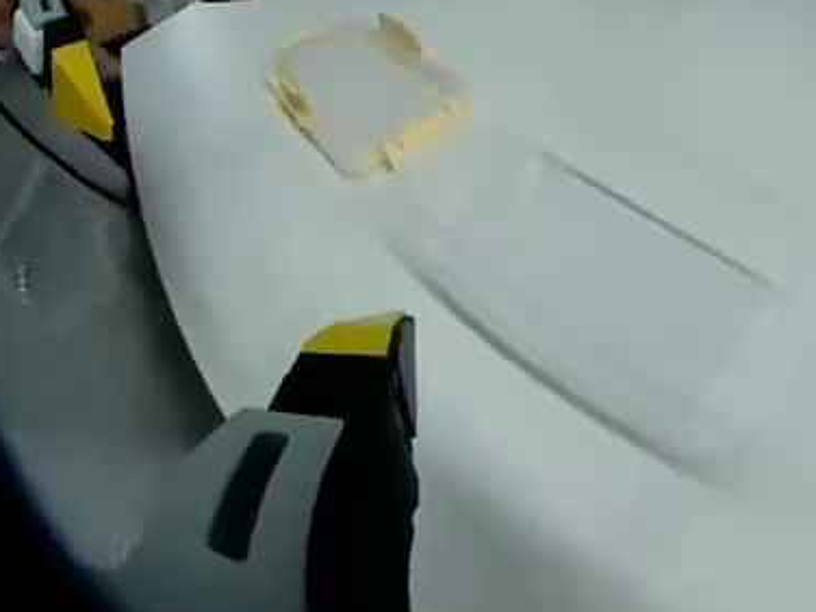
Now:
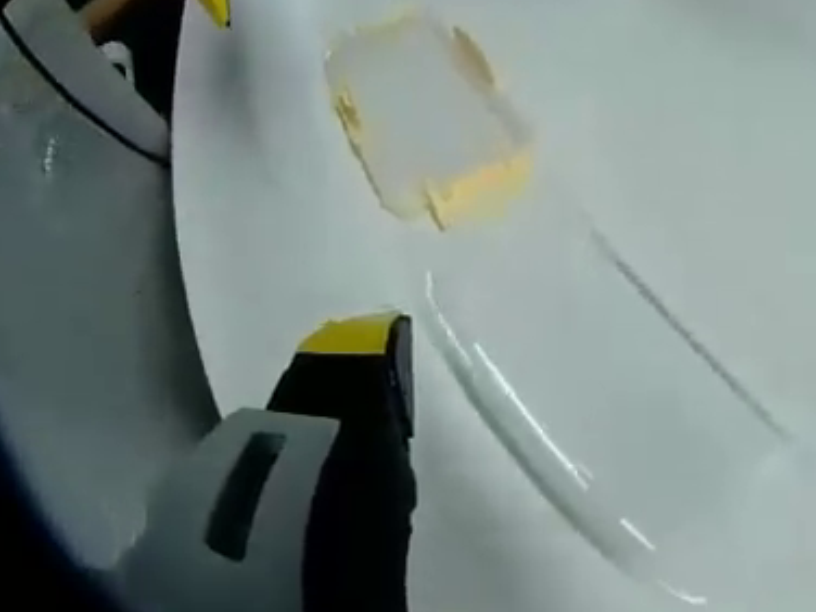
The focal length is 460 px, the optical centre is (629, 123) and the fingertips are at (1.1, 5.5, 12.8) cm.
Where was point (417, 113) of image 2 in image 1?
[357, 93]
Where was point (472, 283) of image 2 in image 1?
[432, 212]
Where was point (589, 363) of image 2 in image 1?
[564, 258]
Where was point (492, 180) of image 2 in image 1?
[436, 127]
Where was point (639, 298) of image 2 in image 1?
[598, 195]
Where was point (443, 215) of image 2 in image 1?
[397, 164]
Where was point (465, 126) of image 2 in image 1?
[403, 94]
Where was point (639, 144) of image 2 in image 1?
[565, 76]
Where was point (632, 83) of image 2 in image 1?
[549, 32]
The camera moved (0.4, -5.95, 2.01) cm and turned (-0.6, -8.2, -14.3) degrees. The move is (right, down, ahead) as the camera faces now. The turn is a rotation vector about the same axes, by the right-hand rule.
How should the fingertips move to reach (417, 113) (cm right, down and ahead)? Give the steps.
Match in image 1: (357, 93)
Lens distortion: too large to triangulate
Depth: about 29.2 cm
Right of the camera: about -14.5 cm
Down from the camera: about -0.7 cm
From the fingertips = (right, down, depth) - fingertips = (-14.5, -0.7, 29.2) - (1.1, 5.5, 12.8) = (-15.6, -6.2, 16.4) cm
Is that point where the fingertips would close? no
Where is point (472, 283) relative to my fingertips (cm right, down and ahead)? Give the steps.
Match in image 1: (432, 212)
Lens distortion: too large to triangulate
Depth: about 22.0 cm
Right of the camera: about -8.2 cm
Down from the camera: about 8.3 cm
From the fingertips = (right, down, depth) - fingertips = (-8.2, 8.3, 22.0) - (1.1, 5.5, 12.8) = (-9.3, 2.8, 9.2) cm
Is that point where the fingertips would close? no
